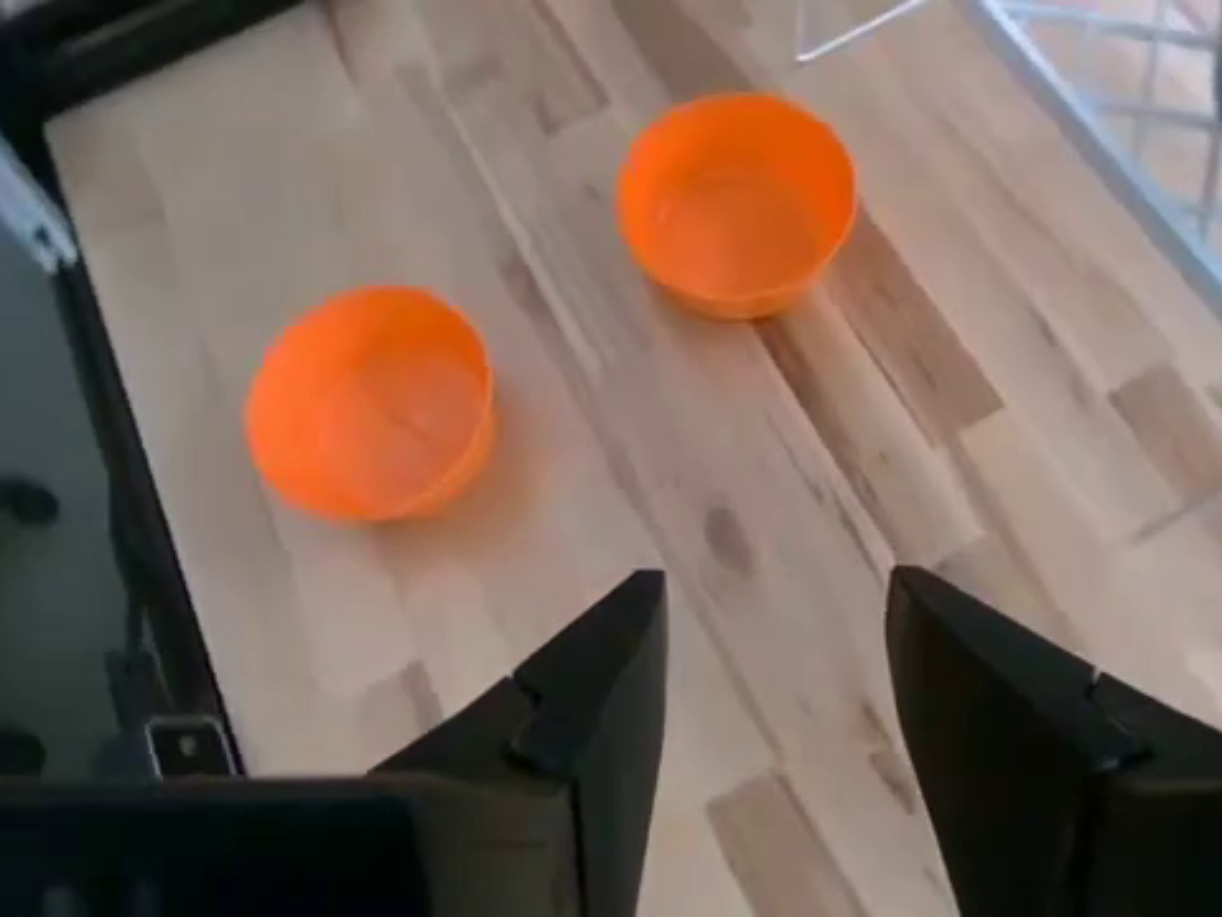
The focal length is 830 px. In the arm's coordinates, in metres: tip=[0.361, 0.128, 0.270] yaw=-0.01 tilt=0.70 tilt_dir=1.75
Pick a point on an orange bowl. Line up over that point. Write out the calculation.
Orange bowl: at (372, 390)
Going straight down, the gripper lands at: (823, 698)
Offset right in the picture ≈ -0.232 m
Offset up in the picture ≈ 0.158 m
Picture right, in the arm's axes = (cos(yaw), sin(yaw)) = (cos(-0.01), sin(-0.01)) = (1.000, -0.010)
Picture up, in the arm's axes = (-sin(yaw), cos(yaw)) = (0.010, 1.000)
Move = offset right · picture right + offset up · picture up = -0.232 · (1.000, -0.010) + 0.158 · (0.010, 1.000) = (-0.230, 0.160) m
Goal = tip + move = (0.361, 0.128) + (-0.230, 0.160) = (0.131, 0.288) m
Length of the move = √((-0.230)² + 0.160²) = 0.280 m
Lined up to begin with (within 0.02 m)? 0.280 ≥ 0.02, so no
